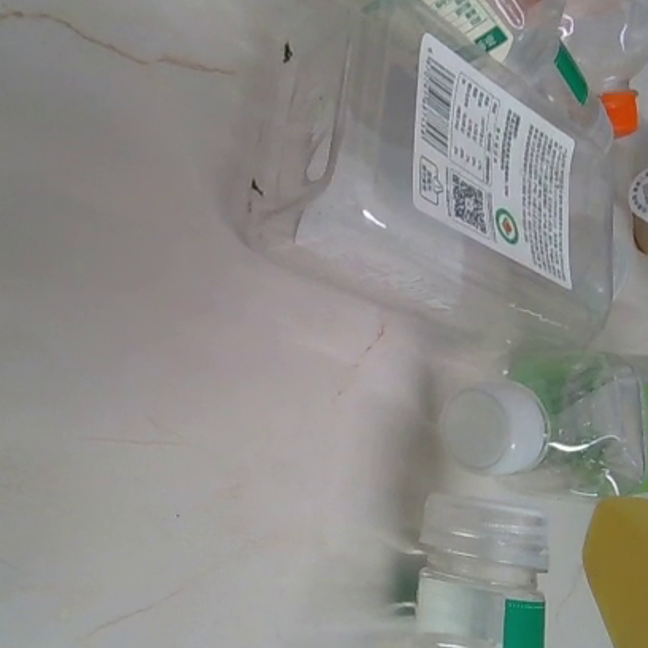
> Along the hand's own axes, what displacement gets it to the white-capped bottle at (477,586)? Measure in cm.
right: 6.4 cm, down: 9.0 cm, forward: 6.4 cm
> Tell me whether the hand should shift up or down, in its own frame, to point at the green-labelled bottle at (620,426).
down
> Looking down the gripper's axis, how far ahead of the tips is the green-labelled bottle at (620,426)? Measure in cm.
about 11.4 cm
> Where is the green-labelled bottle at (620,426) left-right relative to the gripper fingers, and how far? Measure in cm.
right: 12.7 cm
